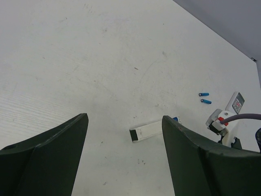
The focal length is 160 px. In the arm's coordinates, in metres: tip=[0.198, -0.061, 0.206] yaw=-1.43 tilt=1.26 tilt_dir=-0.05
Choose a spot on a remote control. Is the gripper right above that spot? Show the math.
Remote control: at (148, 130)
Going straight down, the gripper lands at: (77, 136)
Gap right in the picture ≈ 0.155 m
Gap up in the picture ≈ 0.020 m
Picture right, in the arm's axes = (cos(yaw), sin(yaw)) = (cos(-1.43), sin(-1.43)) = (0.140, -0.990)
Picture up, in the arm's axes = (-sin(yaw), cos(yaw)) = (0.990, 0.140)
Move = gap right × picture right + gap up × picture up = 0.155 × (0.140, -0.990) + 0.020 × (0.990, 0.140) = (0.042, -0.151) m
New position = tip + move = (0.198, -0.061) + (0.042, -0.151) = (0.240, -0.212) m
Length of the move = √(0.042² + (-0.151)²) = 0.157 m
Lined up (within 0.02 m)? 0.157 ≥ 0.02, so no
